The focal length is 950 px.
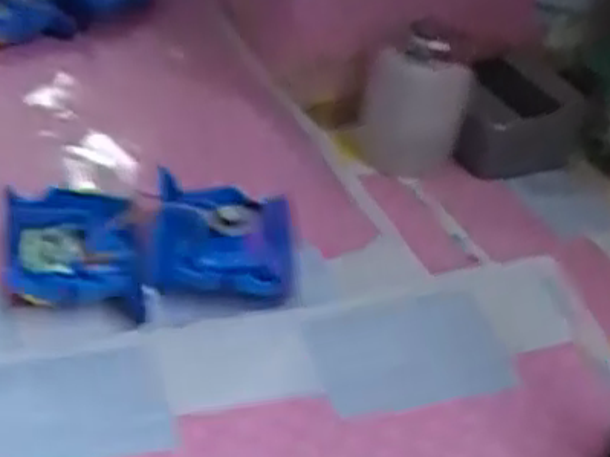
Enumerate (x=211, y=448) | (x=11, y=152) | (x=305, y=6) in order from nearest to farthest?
1. (x=211, y=448)
2. (x=305, y=6)
3. (x=11, y=152)

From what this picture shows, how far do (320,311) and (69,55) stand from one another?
0.352m

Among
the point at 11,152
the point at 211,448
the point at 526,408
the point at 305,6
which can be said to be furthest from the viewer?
the point at 11,152

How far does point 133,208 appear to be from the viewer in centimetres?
55.3

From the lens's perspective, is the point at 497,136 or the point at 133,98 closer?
the point at 497,136

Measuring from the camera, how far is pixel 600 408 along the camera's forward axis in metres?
0.539

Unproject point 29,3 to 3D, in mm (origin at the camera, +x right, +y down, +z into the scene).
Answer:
(-212, -174, 720)

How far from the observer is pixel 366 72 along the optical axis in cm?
66.0

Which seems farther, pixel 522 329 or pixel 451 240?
pixel 451 240

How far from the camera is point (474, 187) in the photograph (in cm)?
68.2

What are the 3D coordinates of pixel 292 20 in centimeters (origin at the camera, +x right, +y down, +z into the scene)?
(-0.9, -14.7, 67.8)

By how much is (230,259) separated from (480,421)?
0.160 m

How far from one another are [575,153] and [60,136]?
0.388m

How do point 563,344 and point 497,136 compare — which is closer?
point 563,344

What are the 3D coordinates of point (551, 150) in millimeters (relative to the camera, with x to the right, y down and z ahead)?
(182, -58, 726)

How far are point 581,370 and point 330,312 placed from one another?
0.146 meters

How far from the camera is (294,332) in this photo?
0.526 meters

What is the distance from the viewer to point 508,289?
550mm

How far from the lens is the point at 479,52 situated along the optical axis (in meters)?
0.741

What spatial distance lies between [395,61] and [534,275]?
179 millimetres

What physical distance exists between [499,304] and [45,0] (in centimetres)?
41.5

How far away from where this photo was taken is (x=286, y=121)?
0.681 m

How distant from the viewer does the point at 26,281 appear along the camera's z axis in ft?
1.623
